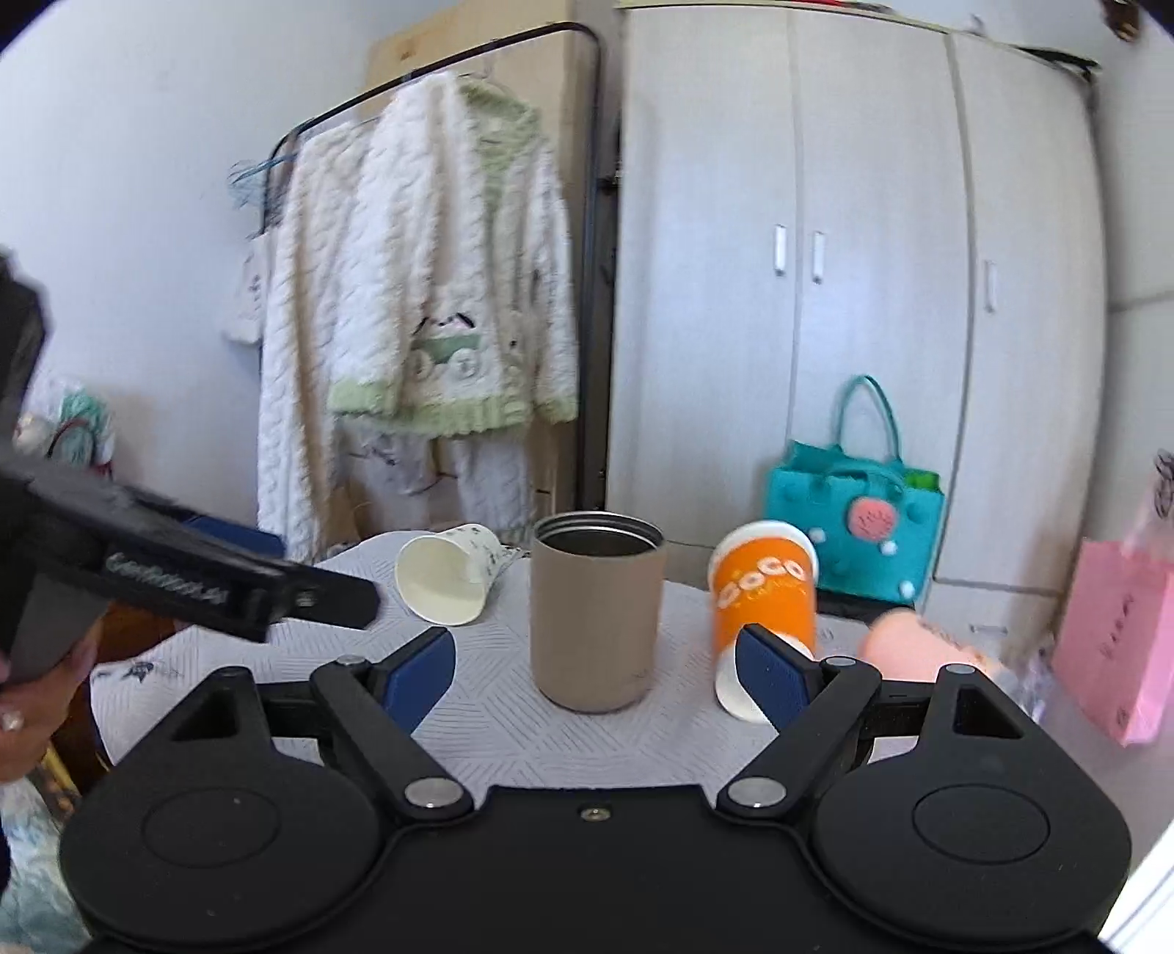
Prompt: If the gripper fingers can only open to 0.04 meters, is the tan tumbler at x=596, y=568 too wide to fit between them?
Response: Yes

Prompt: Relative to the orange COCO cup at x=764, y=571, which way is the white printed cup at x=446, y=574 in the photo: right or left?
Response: Left

